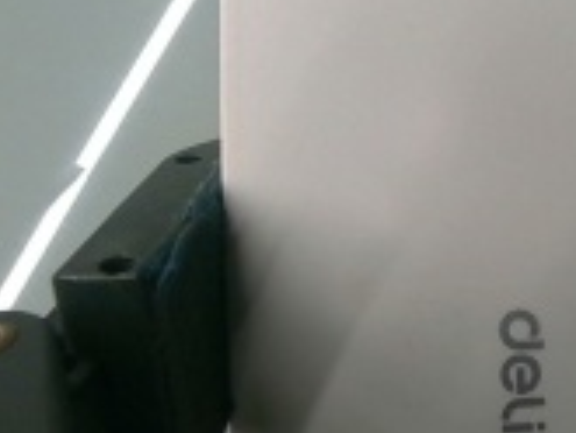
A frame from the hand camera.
[INFO] depth to the white eraser at 500,221 (centimetres): 8.5
[INFO] the point at 549,385 camera range (centimetres): 8.4
[INFO] the point at 518,148 camera range (centimetres): 8.5
